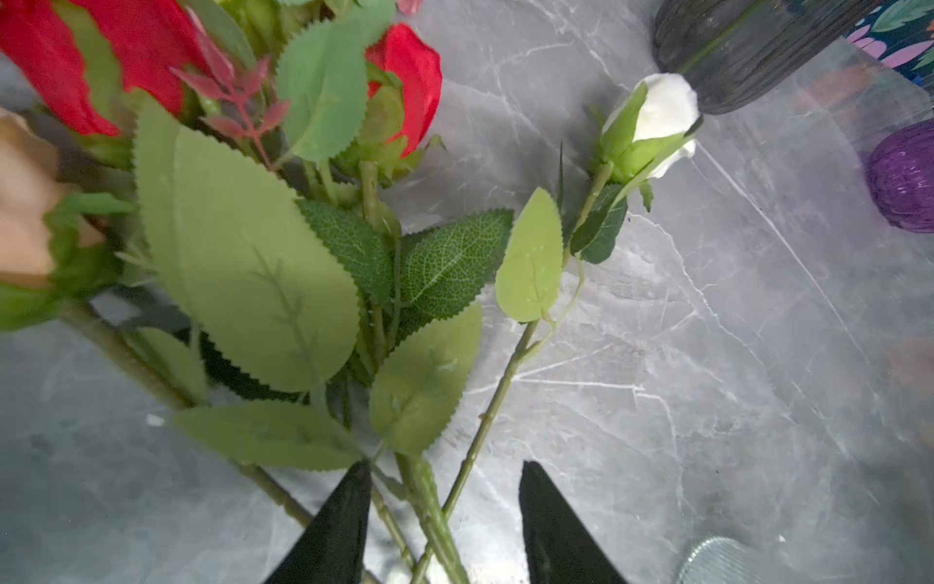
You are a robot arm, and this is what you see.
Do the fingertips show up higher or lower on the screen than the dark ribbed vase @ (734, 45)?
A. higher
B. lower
B
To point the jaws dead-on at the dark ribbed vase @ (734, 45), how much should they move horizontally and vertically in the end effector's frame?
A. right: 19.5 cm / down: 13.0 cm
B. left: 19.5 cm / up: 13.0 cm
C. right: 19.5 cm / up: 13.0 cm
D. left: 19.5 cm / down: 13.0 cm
C
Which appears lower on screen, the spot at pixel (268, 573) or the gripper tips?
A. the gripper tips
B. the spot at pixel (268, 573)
B
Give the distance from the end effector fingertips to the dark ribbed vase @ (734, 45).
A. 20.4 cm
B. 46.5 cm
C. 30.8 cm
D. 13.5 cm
C
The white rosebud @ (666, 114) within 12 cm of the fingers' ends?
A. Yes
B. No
B
